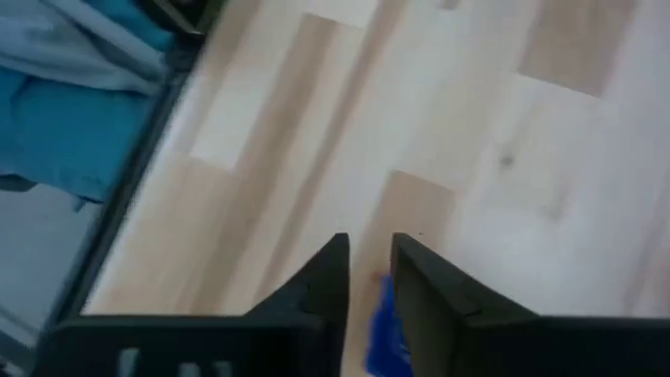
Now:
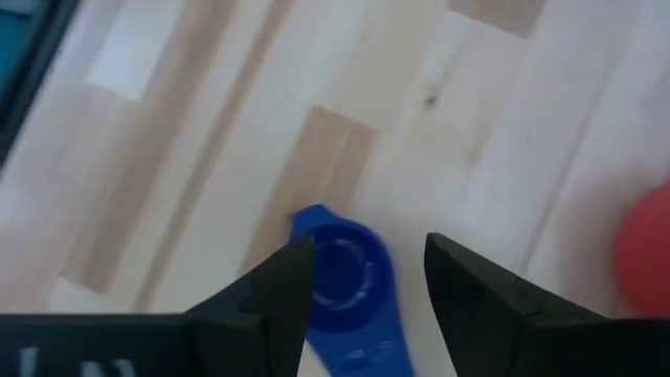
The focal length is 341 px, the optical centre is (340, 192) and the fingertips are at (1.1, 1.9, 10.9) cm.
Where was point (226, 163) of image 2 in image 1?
[313, 226]
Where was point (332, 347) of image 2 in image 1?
out of view
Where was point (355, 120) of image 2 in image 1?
[432, 182]
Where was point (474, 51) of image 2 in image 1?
[546, 113]
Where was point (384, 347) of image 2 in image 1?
out of view
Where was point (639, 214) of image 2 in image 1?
out of view
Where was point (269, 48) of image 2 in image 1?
[349, 118]
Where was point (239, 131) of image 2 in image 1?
[324, 196]
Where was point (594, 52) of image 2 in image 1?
out of view
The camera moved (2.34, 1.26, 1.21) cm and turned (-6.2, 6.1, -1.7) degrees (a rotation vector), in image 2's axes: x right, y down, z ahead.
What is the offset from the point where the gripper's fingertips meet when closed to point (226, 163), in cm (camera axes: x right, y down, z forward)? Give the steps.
Same point in image 1: (313, 226)
Lens distortion: small
With the camera's turn undone = (313, 226) rotated by (6.2, -6.1, 1.7) degrees = (276, 188)
Parallax in x = 276 - 226 = 50 px
Pixels from centre = 276 - 340 = -64 px
Depth = (focal length * move right - pixels from centre * move ahead) / parallax = (341 * 2.34 - (-64) * 1.21) / 50 = (797.94 - (-77.44)) / 50 = 875.38 / 50 = 17.5 cm
Right of the camera = (x - centre x) * depth / focal length = (226 - 340) * 17.5 / 341 = -5.9 cm
Down from the camera = (y - centre y) * depth / focal length = (163 - 192) * 17.5 / 341 = -1.5 cm
Offset = (right, down, depth) - fingertips = (-5.9, -1.5, 17.5) - (1.1, 1.9, 10.9) = (-7.0, -3.4, 6.6) cm
Would the fingertips close on that exact spot? no
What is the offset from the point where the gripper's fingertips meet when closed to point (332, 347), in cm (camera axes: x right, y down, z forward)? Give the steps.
Same point in image 1: out of view, so can't triangulate
Estimated depth: about 15.8 cm
Right of the camera = (x - centre x) * depth / focal length = (332 - 340) * 15.8 / 341 = -0.4 cm
Down from the camera = (y - centre y) * depth / focal length = (347 - 192) * 15.8 / 341 = 7.2 cm
Offset = (right, down, depth) - fingertips = (-0.4, 7.2, 15.8) - (1.1, 1.9, 10.9) = (-1.5, 5.3, 4.9) cm
Would the fingertips close on that exact spot? no
